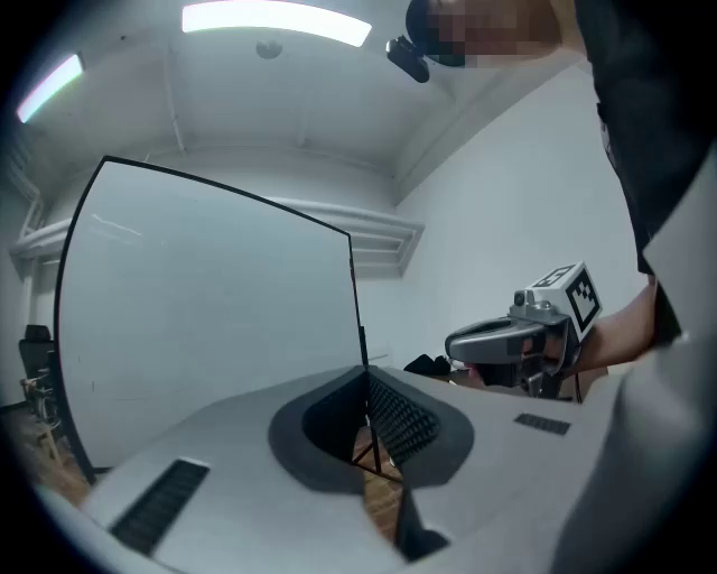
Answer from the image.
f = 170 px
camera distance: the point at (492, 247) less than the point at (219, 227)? No.
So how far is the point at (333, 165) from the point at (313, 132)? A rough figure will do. About 47 centimeters.
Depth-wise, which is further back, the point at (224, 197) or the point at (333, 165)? The point at (333, 165).
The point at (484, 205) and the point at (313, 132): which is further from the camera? The point at (313, 132).
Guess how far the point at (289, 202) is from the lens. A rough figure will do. About 112 centimeters.
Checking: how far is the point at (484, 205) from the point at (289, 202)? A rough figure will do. About 150 centimeters.
